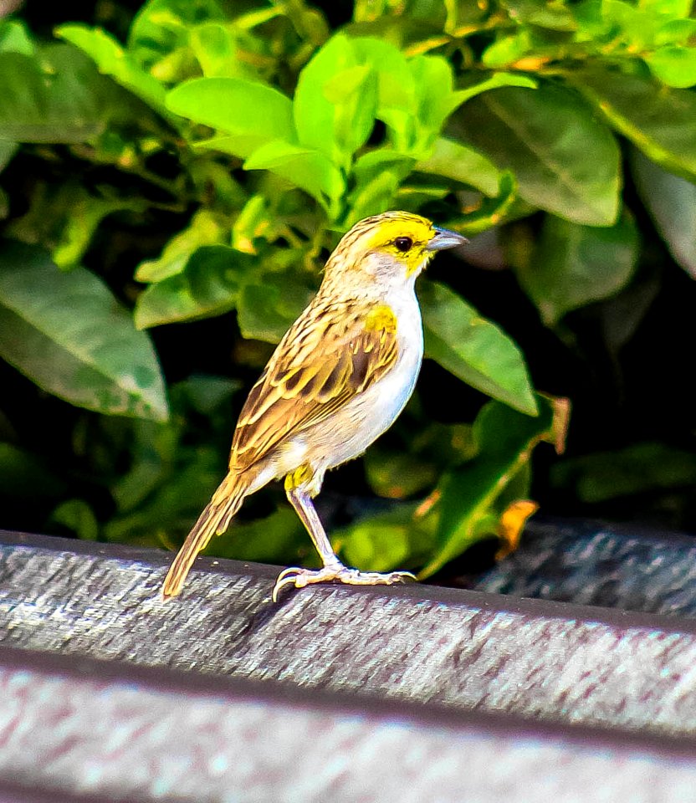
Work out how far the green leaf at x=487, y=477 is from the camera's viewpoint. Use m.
0.450
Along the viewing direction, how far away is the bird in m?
0.412
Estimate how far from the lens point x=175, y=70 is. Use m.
0.439
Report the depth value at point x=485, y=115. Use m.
0.446
